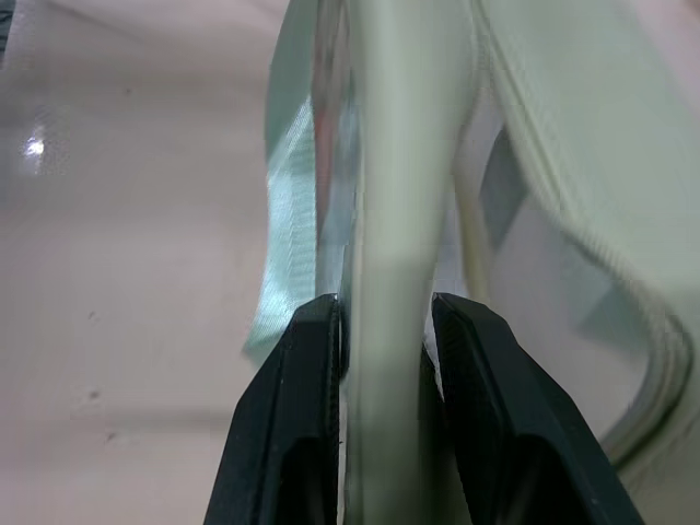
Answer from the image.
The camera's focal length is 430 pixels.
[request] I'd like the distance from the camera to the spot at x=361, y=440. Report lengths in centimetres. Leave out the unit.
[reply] 6.8
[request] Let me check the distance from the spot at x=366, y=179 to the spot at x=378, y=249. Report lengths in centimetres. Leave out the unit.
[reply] 1.2
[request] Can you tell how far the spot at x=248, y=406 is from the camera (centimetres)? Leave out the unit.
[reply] 6.4
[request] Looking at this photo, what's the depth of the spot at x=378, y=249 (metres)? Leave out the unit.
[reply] 0.072
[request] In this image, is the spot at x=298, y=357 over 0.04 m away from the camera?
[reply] Yes
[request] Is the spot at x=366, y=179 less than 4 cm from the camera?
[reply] No
